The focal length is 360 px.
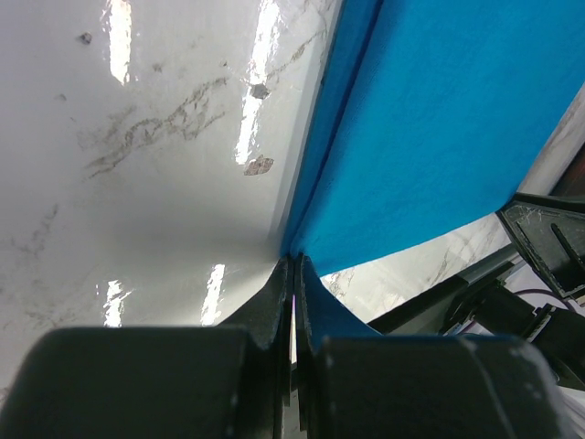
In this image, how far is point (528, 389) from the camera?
0.032m

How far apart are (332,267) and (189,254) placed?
7.8cm

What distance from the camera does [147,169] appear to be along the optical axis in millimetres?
93

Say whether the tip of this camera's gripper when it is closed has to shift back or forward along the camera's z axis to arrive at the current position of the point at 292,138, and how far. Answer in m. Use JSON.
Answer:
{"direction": "back", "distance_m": 0.029}

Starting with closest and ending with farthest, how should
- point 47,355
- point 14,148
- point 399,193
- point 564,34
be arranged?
point 47,355 < point 14,148 < point 399,193 < point 564,34

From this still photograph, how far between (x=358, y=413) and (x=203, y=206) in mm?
91

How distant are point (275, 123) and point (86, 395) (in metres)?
0.094

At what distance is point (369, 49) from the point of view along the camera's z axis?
0.114 metres

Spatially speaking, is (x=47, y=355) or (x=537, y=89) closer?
(x=47, y=355)

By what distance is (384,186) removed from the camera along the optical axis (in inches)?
6.41

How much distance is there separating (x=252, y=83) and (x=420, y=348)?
3.39 inches

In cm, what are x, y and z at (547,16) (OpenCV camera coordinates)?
(12.4, -10.2, 17.6)

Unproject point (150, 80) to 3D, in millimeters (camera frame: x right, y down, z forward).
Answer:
(-34, -32, 82)

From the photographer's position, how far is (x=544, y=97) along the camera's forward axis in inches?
9.13

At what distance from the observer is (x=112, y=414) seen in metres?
0.030

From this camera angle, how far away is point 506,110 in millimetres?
205

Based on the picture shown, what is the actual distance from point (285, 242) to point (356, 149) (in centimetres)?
4.7

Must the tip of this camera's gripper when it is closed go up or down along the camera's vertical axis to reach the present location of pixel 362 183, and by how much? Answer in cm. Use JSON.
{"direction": "up", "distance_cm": 3.4}

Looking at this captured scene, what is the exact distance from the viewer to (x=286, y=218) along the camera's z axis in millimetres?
142

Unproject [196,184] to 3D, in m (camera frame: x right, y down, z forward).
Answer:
(-0.030, -0.011, 0.106)

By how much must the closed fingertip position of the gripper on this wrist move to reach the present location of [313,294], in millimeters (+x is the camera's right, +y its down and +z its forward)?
(6, 3, -46)

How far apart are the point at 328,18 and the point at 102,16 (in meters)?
0.062

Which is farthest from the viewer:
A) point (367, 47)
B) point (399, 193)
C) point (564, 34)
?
point (564, 34)

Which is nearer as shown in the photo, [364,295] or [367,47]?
[367,47]

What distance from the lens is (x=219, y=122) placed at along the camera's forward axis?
0.099 meters

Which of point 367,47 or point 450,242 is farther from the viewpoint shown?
point 450,242

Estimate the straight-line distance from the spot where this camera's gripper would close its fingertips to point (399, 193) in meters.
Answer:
0.067
